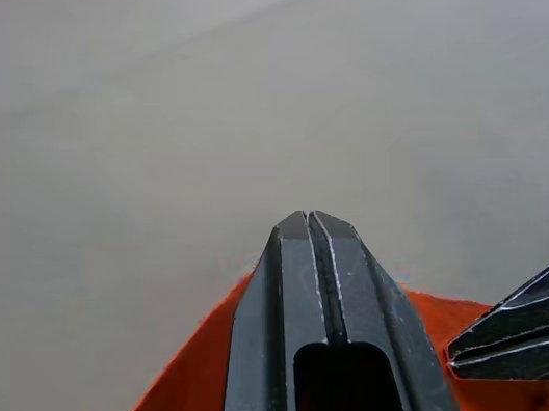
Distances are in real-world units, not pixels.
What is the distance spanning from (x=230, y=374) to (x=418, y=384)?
0.026m

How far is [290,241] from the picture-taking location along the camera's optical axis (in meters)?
0.073

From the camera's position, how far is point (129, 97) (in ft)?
0.433

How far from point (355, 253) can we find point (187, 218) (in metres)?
0.055

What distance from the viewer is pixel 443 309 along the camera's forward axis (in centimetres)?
11.6

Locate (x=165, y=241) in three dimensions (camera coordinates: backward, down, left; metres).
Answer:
(-0.106, 0.009, 0.028)

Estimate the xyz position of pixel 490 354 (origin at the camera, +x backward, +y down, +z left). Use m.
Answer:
(-0.100, 0.037, -0.053)

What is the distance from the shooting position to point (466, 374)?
0.103 metres

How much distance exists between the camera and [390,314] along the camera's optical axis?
0.206ft

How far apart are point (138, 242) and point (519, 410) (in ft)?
0.341

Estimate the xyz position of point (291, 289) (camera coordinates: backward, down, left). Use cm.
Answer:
(-6.4, 1.3, -0.3)

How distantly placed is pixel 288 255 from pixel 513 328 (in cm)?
6.8

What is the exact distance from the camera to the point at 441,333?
112 millimetres

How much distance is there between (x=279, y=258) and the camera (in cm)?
7.0

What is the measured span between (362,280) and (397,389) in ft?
0.056

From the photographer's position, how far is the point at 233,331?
62 mm

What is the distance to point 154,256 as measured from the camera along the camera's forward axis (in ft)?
0.336
